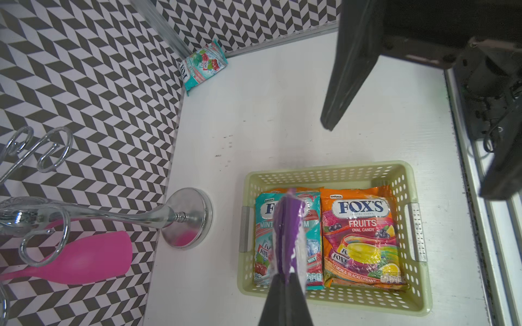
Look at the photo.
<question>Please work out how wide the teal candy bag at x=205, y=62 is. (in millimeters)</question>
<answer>90 millimeters</answer>
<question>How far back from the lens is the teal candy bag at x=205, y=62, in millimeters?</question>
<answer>541 millimeters</answer>
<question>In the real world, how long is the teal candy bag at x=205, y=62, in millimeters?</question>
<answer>143 millimeters</answer>
